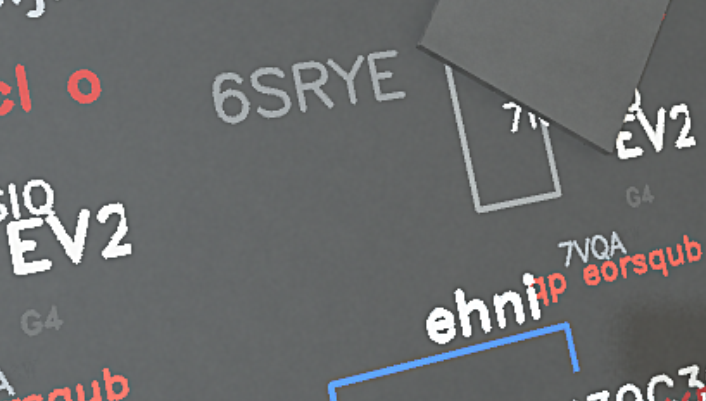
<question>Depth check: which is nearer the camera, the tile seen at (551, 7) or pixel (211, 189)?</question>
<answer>pixel (211, 189)</answer>
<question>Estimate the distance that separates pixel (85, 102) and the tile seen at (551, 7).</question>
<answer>~17.8 cm</answer>
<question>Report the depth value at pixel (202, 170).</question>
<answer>~22.7 cm</answer>
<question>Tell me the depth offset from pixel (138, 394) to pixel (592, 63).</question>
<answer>~6.5 cm</answer>
